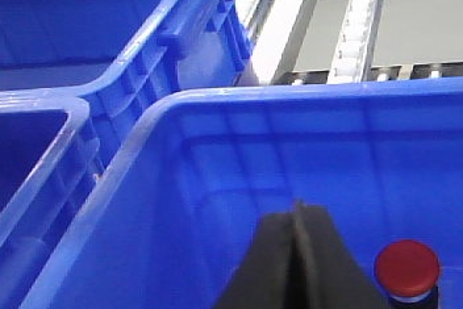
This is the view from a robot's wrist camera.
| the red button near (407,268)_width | 1.5 in |
